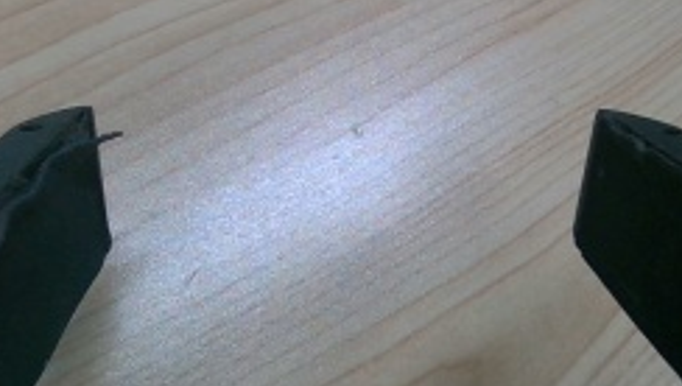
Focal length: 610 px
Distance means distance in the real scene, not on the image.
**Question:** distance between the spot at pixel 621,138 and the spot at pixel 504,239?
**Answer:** 49 millimeters

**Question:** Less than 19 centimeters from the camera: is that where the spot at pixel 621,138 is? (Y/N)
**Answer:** Y

